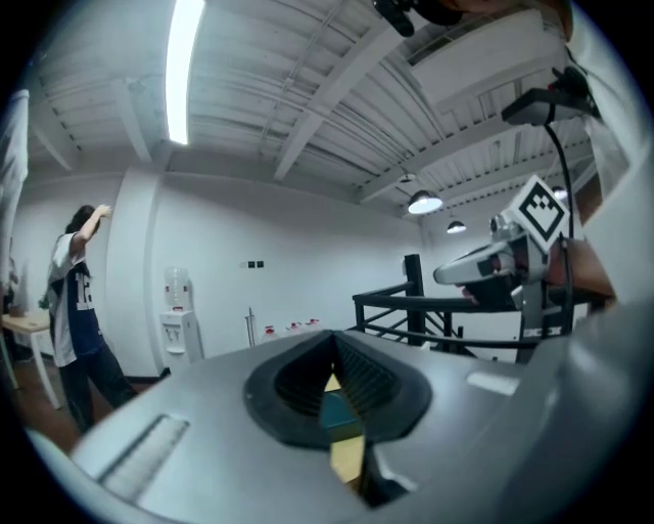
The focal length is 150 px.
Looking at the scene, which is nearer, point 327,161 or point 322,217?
point 327,161

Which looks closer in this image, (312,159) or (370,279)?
(312,159)

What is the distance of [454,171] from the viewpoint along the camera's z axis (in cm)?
240.7

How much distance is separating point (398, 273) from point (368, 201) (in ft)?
6.652

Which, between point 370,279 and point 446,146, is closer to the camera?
point 446,146

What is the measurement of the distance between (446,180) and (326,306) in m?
3.810

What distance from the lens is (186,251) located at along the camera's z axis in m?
1.431

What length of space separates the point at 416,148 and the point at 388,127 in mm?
702

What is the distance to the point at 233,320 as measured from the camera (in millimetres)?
1676

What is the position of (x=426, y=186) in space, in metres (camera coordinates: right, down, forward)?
(2.406, -1.806, 3.124)

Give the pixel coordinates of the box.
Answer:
(335, 410)

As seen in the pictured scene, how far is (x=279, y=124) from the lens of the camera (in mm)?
1427

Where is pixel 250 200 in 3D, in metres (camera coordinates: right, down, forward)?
(-1.066, -0.858, 1.937)

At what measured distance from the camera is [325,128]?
1571 mm

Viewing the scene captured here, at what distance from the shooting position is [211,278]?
1.585m

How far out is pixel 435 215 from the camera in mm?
4974

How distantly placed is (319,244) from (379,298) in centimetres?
167.4

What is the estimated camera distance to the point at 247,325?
1.758 meters
